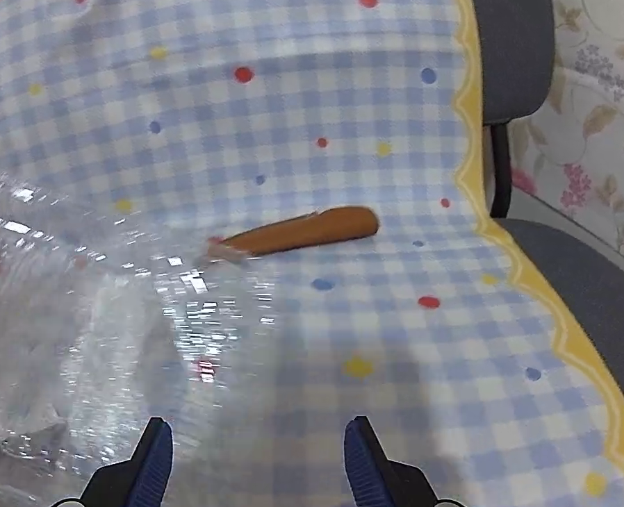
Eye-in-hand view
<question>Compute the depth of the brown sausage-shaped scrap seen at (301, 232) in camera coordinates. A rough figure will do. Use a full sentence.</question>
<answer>Along the camera's viewing axis, the brown sausage-shaped scrap seen at (301, 232) is 34 cm out.</answer>
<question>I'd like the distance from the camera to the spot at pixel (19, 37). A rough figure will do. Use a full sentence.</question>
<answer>The estimated depth of the spot at pixel (19, 37) from the camera is 27 cm.</answer>
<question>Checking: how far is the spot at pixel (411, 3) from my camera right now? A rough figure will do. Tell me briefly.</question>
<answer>The depth of the spot at pixel (411, 3) is 32 cm.</answer>
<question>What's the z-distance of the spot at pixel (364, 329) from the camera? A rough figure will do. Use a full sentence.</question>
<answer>The distance from the camera to the spot at pixel (364, 329) comes out to 25 cm.</answer>
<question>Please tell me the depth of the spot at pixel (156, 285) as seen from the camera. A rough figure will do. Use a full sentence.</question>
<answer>Along the camera's viewing axis, the spot at pixel (156, 285) is 28 cm out.</answer>
